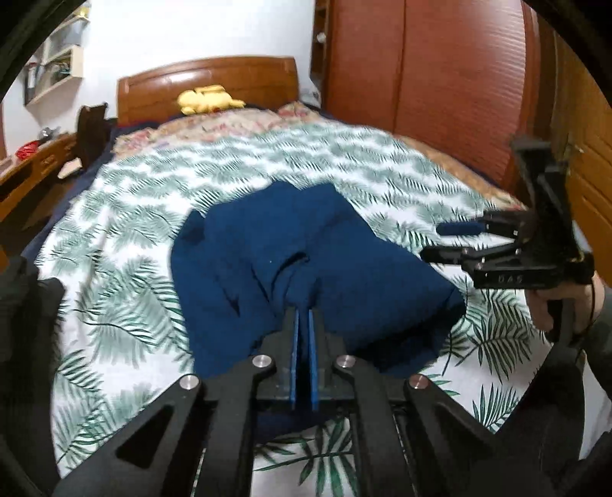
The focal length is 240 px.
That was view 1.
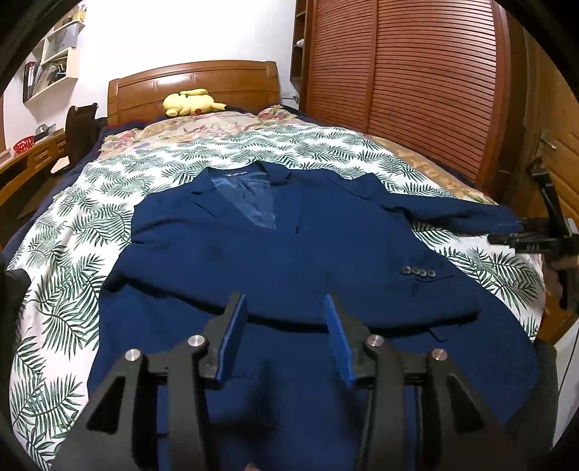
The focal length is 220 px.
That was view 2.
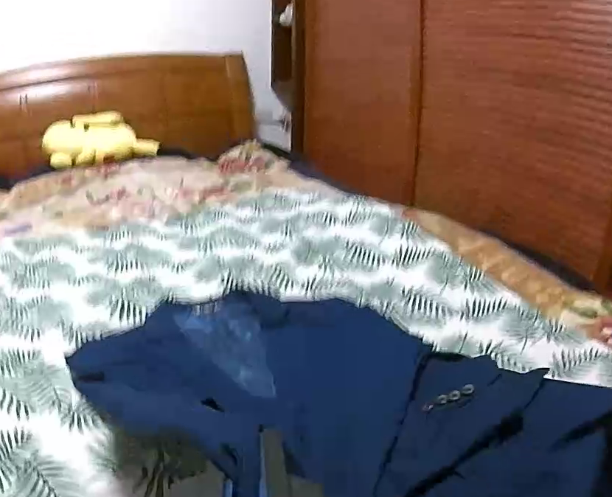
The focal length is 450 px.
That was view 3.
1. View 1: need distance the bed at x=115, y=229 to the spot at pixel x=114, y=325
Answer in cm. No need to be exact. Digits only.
24
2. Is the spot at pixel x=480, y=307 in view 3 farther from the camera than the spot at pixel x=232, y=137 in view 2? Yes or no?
No.
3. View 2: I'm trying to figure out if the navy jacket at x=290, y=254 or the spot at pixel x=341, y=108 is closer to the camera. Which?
navy jacket at x=290, y=254
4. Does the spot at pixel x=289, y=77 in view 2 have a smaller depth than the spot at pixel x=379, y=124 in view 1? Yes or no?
No.
